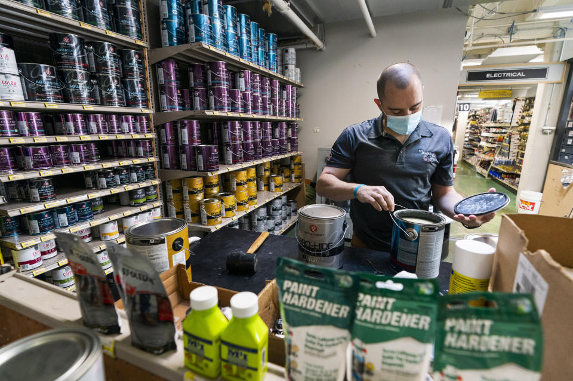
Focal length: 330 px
[request] In terms of distance from the camera, by what margin does the blue face mask at [403, 122] exceed the gallon paint can on counter at [416, 242]? (in m)
[reply] 0.430 meters.
[request] Is the paint can lid at [481, 203] located more distant from the camera compared to the man? (yes/no)
[reply] No.
[request] Compute the depth of pixel [151, 295] in camera coordinates. (in m)
[reply] 0.515 meters.
[request] How far is pixel [158, 295] from me, looking through this camera? (in m)
[reply] 0.514 meters.
[request] Can you tell how far pixel [310, 248] is from the camera? (in m)
[reply] 0.905 meters.
[request] please estimate depth for pixel [29, 85]
(in m)
[reply] 1.279 meters.
[request] Straight-line distance, the paint can lid at [481, 203] to the blue face mask at [403, 122]? (in m)
[reply] 0.472 meters.
